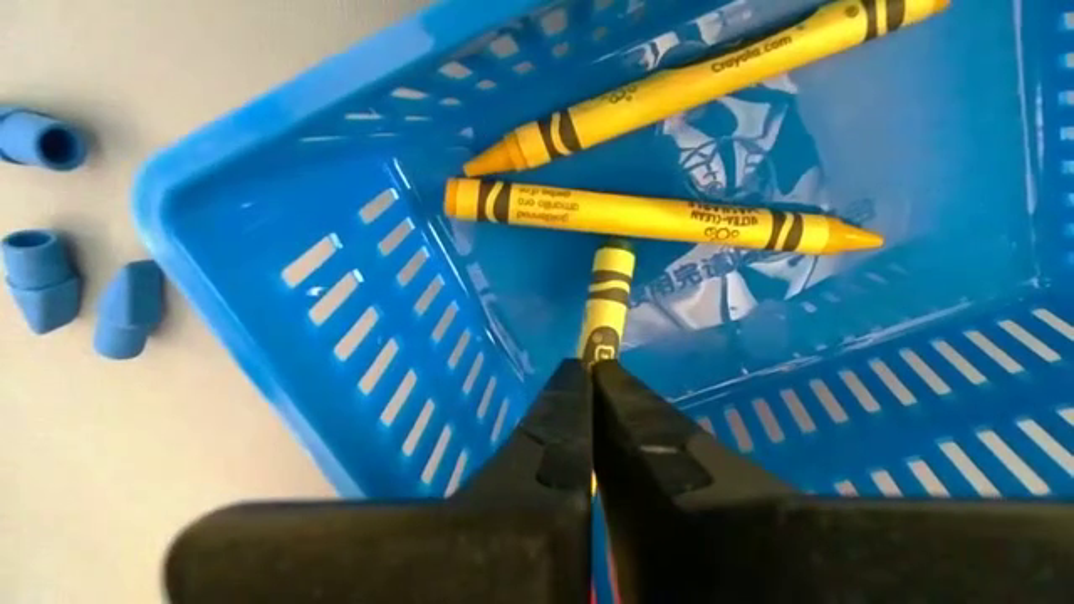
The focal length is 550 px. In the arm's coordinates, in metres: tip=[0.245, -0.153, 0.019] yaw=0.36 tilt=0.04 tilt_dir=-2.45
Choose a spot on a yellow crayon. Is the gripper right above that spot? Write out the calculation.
Yellow crayon: at (604, 302)
Spot straight below the gripper: (581, 339)
Gap right in the image: about 0.003 m
Gap up in the image: about 0.015 m
Image right, in the arm's axes = (cos(yaw), sin(yaw)) = (cos(0.36), sin(0.36)) = (0.936, 0.352)
Image up, in the arm's axes = (-sin(yaw), cos(yaw)) = (-0.352, 0.936)
Move = gap right * image right + gap up * image up = 0.003 * (0.936, 0.352) + 0.015 * (-0.352, 0.936) = (-0.002, 0.015) m
Target = tip + move = (0.245, -0.153) + (-0.002, 0.015) = (0.243, -0.138) m
Length of the move = sqrt((-0.002)^2 + 0.015^2) = 0.015 m
Lined up (within 0.02 m)? 0.015 < 0.02, so yes
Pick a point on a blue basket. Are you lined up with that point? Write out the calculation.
Blue basket: at (304, 319)
Spot straight below the gripper: (581, 339)
Gap right in the image: about -0.043 m
Gap up in the image: about 0.026 m
Image right, in the arm's axes = (cos(yaw), sin(yaw)) = (cos(0.36), sin(0.36)) = (0.936, 0.352)
Image up, in the arm's axes = (-sin(yaw), cos(yaw)) = (-0.352, 0.936)
Move = gap right * image right + gap up * image up = -0.043 * (0.936, 0.352) + 0.026 * (-0.352, 0.936) = (-0.049, 0.009) m
Target = tip + move = (0.245, -0.153) + (-0.049, 0.009) = (0.196, -0.144) m
Length of the move = sqrt((-0.049)^2 + 0.009^2) = 0.050 m
Lined up (within 0.02 m)? 0.050 >= 0.02, so no
